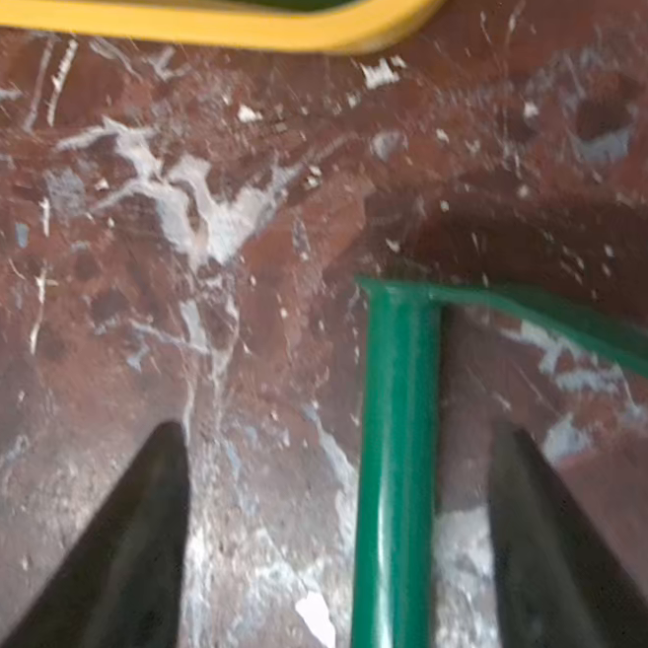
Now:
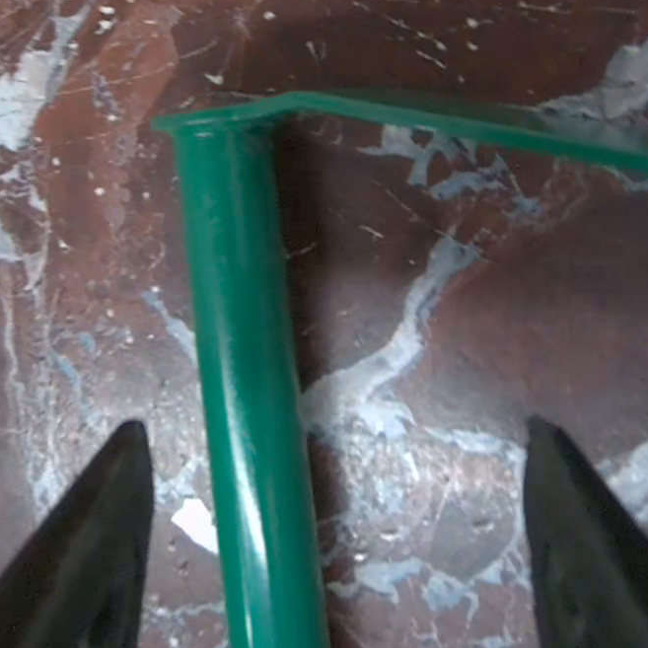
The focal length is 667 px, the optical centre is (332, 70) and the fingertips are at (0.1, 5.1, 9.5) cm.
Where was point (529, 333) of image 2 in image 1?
[624, 521]
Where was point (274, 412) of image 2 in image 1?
[414, 541]
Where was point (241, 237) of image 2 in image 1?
[412, 388]
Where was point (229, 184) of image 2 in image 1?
[409, 344]
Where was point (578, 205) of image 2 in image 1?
out of view
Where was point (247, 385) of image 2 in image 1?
[397, 513]
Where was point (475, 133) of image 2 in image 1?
[601, 350]
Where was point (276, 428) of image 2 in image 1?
[413, 554]
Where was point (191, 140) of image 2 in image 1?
[387, 303]
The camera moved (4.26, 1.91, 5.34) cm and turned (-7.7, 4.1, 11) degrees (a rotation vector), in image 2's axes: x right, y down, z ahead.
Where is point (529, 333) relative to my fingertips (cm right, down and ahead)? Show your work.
In image 1: (624, 521)
Lens distortion: small
With the camera's turn undone = (624, 521) rotated by (7.7, -4.1, -11) degrees = (615, 338)
Disparity in x = 615 - 529 = 86 px
Pixels from centre = 615 - 332 = 283 px
Depth = (focal length · move right - pixels from centre · move ahead) / disparity = (667 · 4.26 - 283 · 5.34) / 86 = (2841.42 - 1511.22) / 86 = 1330.2 / 86 = 15.5 cm
Right of the camera ≈ 4.6 cm
Down from the camera ≈ 5.7 cm
Offset = (right, down, depth) - fingertips = (4.6, 5.7, 15.5) - (0.1, 5.1, 9.5) = (4.5, 0.6, 6.0) cm
Between the fingers? no
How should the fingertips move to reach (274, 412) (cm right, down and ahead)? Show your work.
In image 1: (414, 541)
Lens distortion: small
With the camera's turn undone = (414, 541) rotated by (7.7, -4.1, -11) degrees = (434, 397)
Disparity in x = 434 - 274 = 160 px
Pixels from centre = 434 - 332 = 102 px
Depth = (focal length · move right - pixels from centre · move ahead) / disparity = (667 · 4.26 - 102 · 5.34) / 160 = (2841.42 - 544.68) / 160 = 2296.74 / 160 = 14.4 cm
Right of the camera ≈ -1.2 cm
Down from the camera ≈ 6.9 cm
Offset = (right, down, depth) - fingertips = (-1.2, 6.9, 14.4) - (0.1, 5.1, 9.5) = (-1.3, 1.8, 4.9) cm
Between the fingers? no
